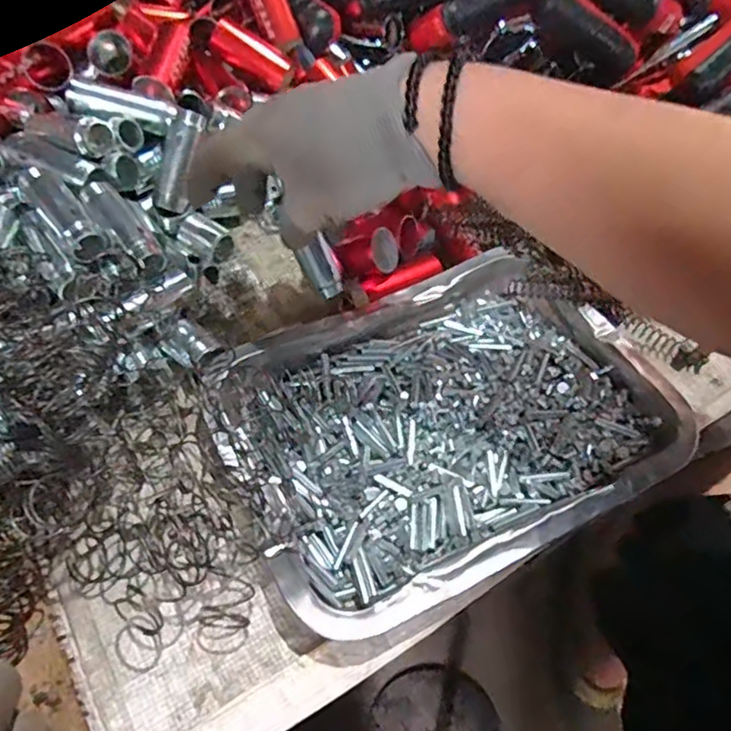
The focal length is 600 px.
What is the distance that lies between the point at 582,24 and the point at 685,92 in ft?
0.354

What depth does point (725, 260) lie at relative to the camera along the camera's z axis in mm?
245

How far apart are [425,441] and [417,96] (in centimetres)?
18.8

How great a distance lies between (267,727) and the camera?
274mm

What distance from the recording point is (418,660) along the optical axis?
2.653 ft

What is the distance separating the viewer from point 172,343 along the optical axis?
1.225 ft

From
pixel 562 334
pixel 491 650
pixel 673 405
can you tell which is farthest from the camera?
pixel 491 650

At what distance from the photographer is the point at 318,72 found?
49.1 cm

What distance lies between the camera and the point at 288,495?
1.067ft

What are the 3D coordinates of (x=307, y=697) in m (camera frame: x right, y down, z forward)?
(-0.027, 0.156, 0.280)

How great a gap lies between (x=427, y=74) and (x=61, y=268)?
244mm

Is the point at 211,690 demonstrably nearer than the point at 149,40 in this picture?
Yes

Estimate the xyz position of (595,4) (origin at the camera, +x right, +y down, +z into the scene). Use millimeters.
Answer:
(206, -324, 535)

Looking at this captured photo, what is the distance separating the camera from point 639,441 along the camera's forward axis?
1.156 feet

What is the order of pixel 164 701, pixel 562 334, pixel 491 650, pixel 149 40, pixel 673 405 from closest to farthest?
pixel 164 701 < pixel 673 405 < pixel 562 334 < pixel 149 40 < pixel 491 650

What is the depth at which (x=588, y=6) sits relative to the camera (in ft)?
1.727

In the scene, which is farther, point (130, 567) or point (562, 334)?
point (562, 334)

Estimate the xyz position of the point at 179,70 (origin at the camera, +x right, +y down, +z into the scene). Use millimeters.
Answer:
(-137, -218, 443)

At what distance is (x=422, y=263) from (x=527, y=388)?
115 millimetres

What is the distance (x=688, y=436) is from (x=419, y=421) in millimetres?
154

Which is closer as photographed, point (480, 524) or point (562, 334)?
point (480, 524)

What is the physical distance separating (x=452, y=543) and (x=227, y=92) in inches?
14.43

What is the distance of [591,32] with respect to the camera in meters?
0.528
